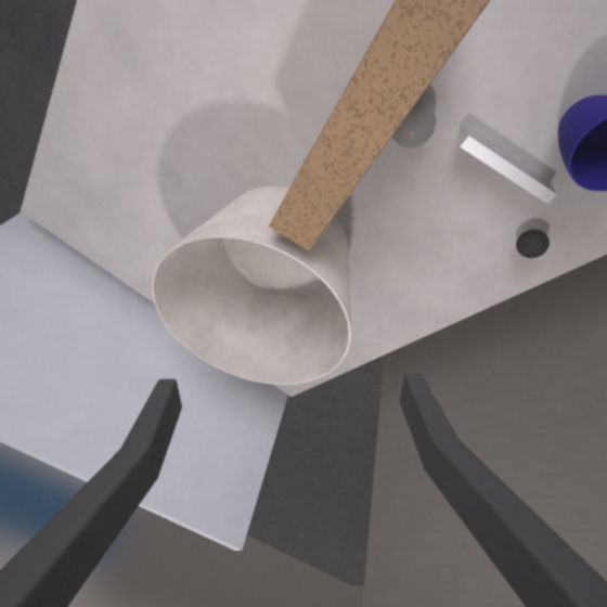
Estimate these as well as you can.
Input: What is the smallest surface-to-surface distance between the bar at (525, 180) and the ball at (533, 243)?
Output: Roughly 3.6 cm.
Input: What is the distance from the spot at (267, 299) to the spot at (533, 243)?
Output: Roughly 32.9 cm.
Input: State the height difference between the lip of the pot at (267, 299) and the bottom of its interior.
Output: Roughly 13.5 cm.
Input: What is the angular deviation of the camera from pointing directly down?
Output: Roughly 45 degrees.
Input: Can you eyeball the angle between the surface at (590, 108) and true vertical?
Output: Roughly 6 degrees.
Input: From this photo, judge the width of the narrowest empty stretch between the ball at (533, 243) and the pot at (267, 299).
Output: Roughly 17.6 cm.
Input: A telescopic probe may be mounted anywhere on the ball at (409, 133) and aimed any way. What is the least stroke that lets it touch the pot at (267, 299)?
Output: Roughly 10.3 cm.
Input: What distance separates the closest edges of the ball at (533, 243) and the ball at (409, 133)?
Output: Roughly 14.6 cm.
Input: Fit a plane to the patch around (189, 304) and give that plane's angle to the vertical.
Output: Roughly 9 degrees.
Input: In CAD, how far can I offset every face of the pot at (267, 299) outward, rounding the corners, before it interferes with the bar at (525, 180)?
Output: Roughly 14.2 cm.
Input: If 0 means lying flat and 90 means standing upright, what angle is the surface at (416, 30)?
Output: Roughly 0 degrees.
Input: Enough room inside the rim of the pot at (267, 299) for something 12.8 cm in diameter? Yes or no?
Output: Yes.
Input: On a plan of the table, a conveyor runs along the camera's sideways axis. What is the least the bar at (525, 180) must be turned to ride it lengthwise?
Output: Roughly 26 degrees.
